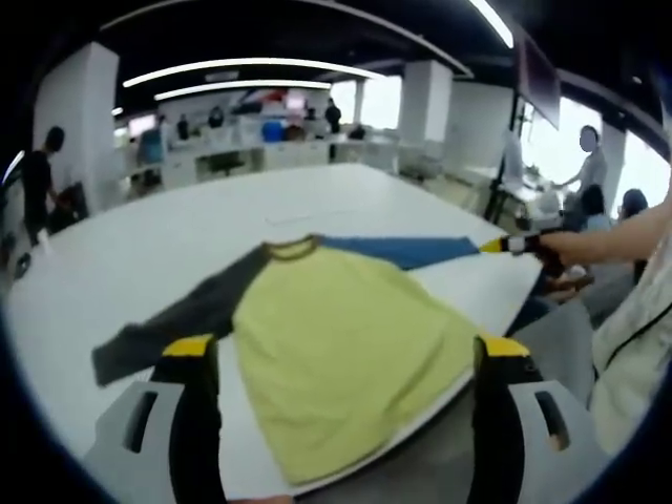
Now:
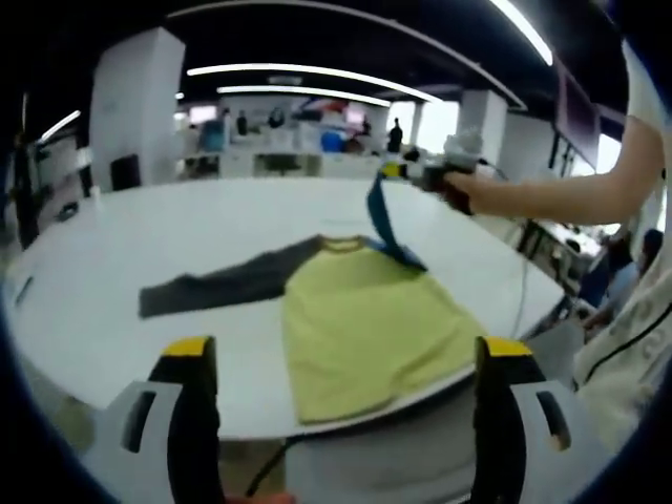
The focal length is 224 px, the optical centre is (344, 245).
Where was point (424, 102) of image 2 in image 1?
[366, 79]
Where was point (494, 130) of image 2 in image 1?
[440, 100]
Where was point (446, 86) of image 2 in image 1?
[387, 61]
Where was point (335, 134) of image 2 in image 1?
[276, 123]
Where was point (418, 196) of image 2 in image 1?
[369, 176]
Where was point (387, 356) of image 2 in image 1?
[371, 385]
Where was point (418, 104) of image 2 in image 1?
[359, 82]
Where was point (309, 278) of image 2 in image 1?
[260, 302]
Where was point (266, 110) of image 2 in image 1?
[205, 110]
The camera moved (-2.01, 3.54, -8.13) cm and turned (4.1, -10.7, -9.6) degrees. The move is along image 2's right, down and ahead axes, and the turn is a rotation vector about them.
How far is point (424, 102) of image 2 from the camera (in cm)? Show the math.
Same point in image 1: (366, 79)
Lens distortion: too large to triangulate
Depth ≈ 583.1 cm
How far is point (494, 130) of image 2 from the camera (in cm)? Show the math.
Same point in image 1: (440, 100)
Lens distortion: too large to triangulate
Depth ≈ 334.3 cm
